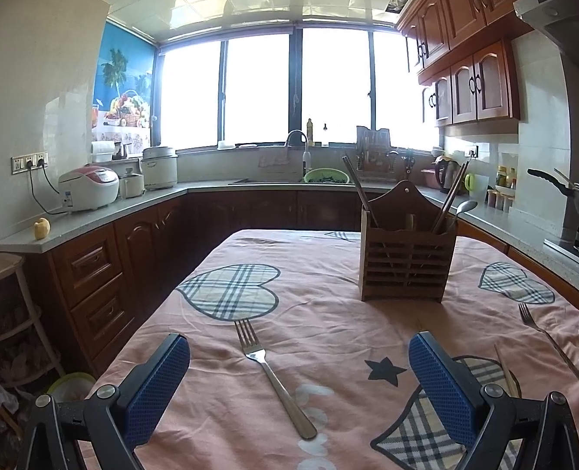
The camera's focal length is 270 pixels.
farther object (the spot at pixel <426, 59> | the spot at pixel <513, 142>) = spot at pixel <426, 59>
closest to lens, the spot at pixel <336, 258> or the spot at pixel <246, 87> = spot at pixel <336, 258>
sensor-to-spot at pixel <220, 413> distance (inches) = 9.0
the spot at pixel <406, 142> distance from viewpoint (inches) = 99.3
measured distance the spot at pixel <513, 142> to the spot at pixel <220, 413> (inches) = 72.9
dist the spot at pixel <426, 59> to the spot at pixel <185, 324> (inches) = 94.8
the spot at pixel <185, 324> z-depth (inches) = 14.7
